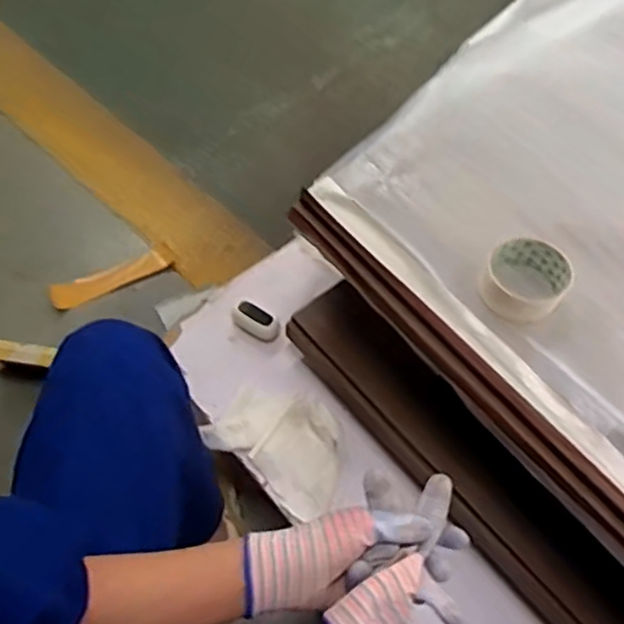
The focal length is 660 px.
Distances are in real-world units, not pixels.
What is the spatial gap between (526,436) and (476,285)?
0.535ft

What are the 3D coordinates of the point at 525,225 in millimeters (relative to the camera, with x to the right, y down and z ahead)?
(237, -96, 729)

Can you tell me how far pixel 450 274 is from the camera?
70.2cm

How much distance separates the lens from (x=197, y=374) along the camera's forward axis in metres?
0.941

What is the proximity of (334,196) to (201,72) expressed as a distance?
1326mm

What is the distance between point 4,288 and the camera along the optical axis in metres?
1.193

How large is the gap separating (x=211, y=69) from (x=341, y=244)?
1356mm

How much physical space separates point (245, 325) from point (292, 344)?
0.242 feet

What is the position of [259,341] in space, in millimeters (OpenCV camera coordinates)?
(-77, 42, 950)

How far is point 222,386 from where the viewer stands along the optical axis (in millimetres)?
922

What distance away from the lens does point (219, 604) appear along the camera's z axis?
47.0 cm

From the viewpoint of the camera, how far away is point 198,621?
46.7cm

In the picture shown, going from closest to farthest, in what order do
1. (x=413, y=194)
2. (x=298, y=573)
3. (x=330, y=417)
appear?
(x=298, y=573) → (x=413, y=194) → (x=330, y=417)

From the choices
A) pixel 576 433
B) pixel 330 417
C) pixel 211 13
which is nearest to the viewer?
pixel 576 433

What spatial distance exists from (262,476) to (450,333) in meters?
0.330

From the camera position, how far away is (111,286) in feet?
3.995

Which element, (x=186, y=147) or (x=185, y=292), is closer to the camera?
(x=185, y=292)

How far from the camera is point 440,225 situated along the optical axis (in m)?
0.734

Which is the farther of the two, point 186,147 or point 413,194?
point 186,147

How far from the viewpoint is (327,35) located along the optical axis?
162.4cm

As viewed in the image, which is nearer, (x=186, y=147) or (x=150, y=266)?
(x=150, y=266)

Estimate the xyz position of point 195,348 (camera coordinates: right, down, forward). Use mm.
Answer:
(-170, 54, 958)

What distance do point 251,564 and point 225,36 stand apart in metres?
1.685
